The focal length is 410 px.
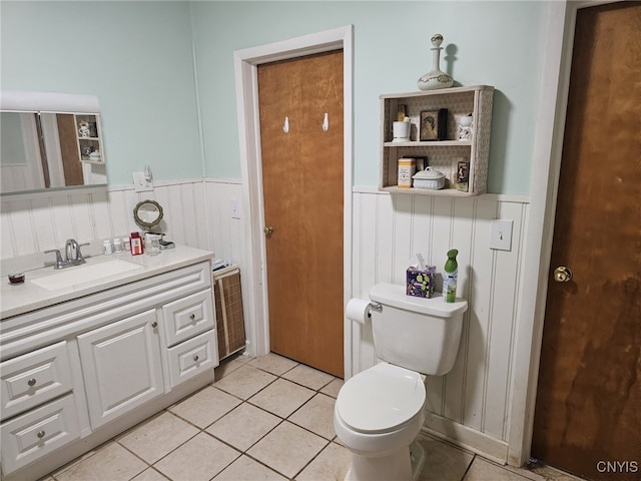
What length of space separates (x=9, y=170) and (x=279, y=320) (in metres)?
1.72

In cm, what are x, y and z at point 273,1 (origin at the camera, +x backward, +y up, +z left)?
(-225, 130, 25)

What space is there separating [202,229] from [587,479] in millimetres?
2563

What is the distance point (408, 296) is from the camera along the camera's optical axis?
1.92 meters

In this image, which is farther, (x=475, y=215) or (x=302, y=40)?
(x=302, y=40)

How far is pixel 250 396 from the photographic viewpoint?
2438mm

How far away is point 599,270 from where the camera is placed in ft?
5.35

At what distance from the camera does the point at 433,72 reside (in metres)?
1.69

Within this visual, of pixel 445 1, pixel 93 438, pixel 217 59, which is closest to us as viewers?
pixel 445 1

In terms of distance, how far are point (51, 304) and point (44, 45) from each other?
1.30m

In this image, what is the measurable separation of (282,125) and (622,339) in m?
1.98

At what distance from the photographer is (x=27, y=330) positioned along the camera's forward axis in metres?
1.68

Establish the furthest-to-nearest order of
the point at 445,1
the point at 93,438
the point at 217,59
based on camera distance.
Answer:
the point at 217,59 > the point at 93,438 > the point at 445,1

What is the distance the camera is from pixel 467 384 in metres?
1.97

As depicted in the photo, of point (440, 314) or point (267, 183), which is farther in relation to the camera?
point (267, 183)

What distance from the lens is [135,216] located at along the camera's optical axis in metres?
2.50

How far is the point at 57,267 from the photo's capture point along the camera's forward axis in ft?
7.04

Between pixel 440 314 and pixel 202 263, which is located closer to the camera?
pixel 440 314

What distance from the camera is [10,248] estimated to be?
2.03m

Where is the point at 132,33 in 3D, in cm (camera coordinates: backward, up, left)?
(-239, 119, 109)

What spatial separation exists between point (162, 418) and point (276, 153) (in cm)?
165

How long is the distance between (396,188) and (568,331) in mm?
941

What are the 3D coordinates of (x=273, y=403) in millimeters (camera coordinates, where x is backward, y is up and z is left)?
(-2365, -932, 267)
